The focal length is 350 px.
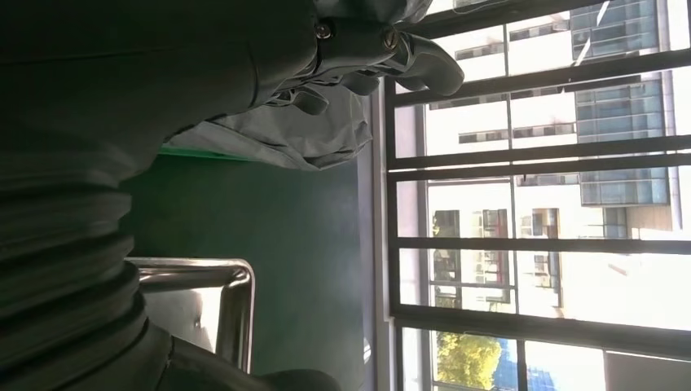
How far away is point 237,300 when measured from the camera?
0.945 ft

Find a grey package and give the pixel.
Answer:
(285, 130)
